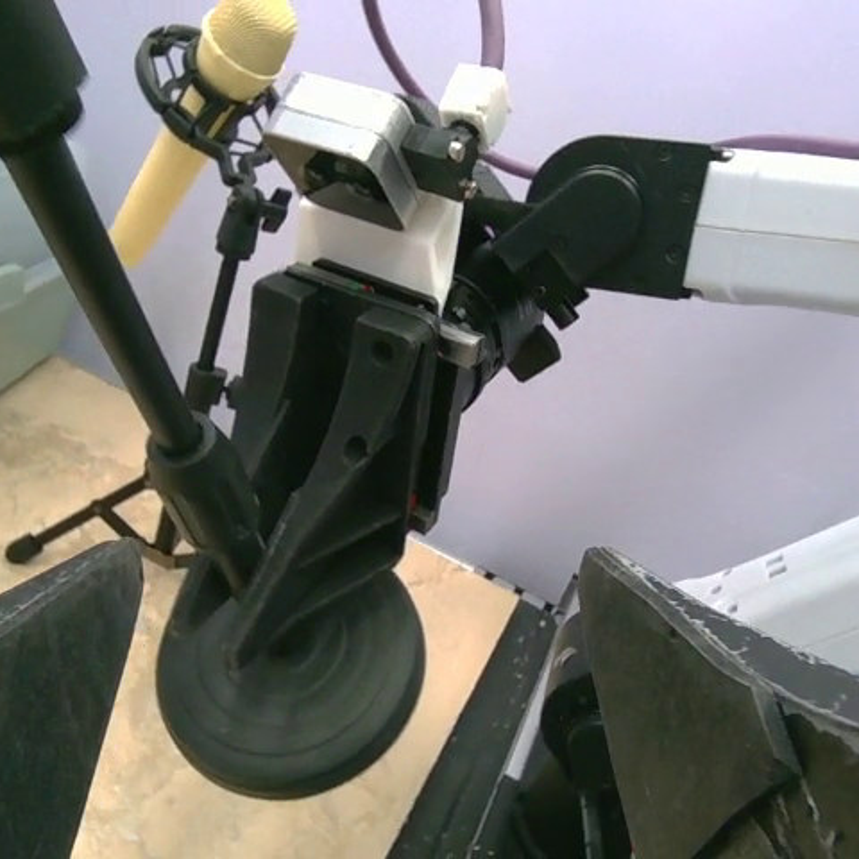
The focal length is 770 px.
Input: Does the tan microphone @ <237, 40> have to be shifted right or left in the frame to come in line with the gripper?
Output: right
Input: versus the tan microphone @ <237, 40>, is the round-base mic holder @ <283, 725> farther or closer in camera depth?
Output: closer
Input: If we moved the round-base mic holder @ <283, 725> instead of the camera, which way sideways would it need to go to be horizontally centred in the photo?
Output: right
